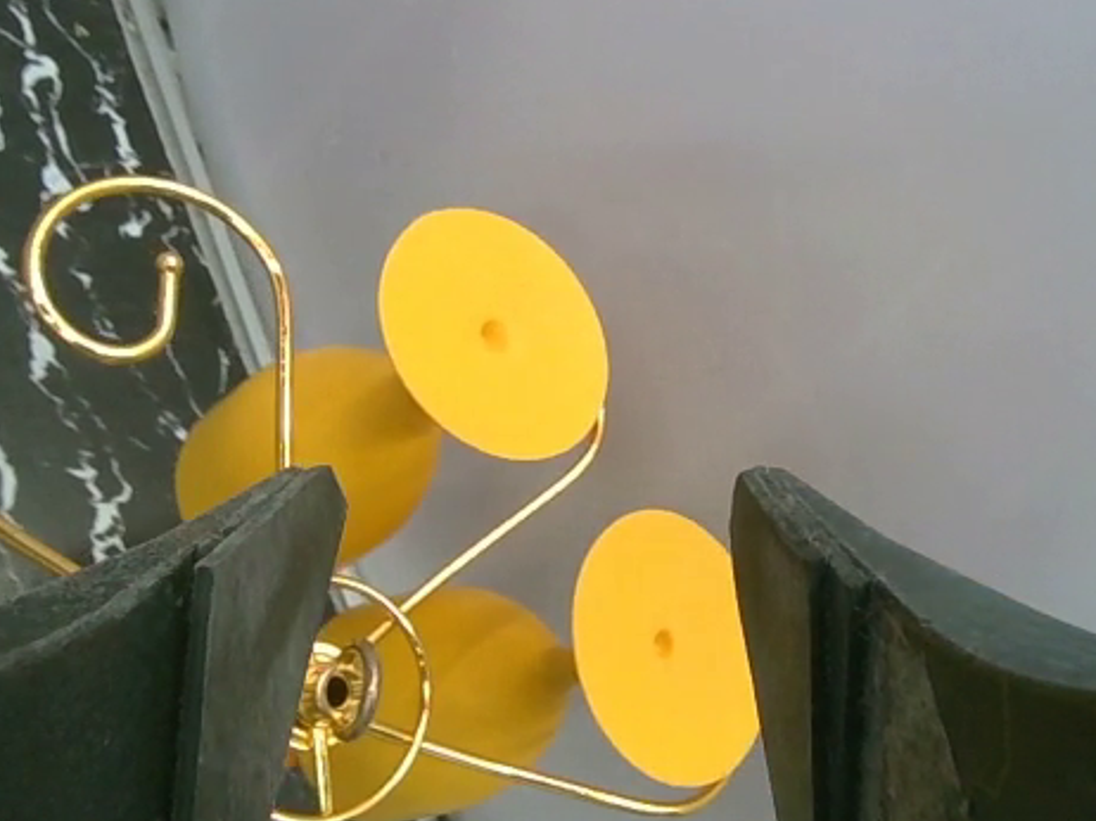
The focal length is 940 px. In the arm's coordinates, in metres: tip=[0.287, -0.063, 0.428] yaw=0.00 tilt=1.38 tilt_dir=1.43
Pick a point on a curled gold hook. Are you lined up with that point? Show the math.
Curled gold hook: at (186, 195)
Going straight down, the gripper lands at: (23, 718)
Error right in the image ≈ -0.043 m, after correcting for the viewing angle (in raw pixels, the point is right of the landing spot)
Error up in the image ≈ 0.085 m
Image right, in the arm's axes = (cos(yaw), sin(yaw)) = (cos(0.00), sin(0.00)) = (1.000, 0.000)
Image up, in the arm's axes = (-sin(yaw), cos(yaw)) = (0.000, 1.000)
Move = error right * image right + error up * image up = -0.043 * (1.000, 0.000) + 0.085 * (0.000, 1.000) = (-0.043, 0.085) m
Target = tip + move = (0.287, -0.063) + (-0.043, 0.085) = (0.244, 0.022) m
Distance to move = sqrt((-0.043)^2 + 0.085^2) = 0.095 m
Lined up (within 0.02 m)? 0.095 >= 0.02, so no
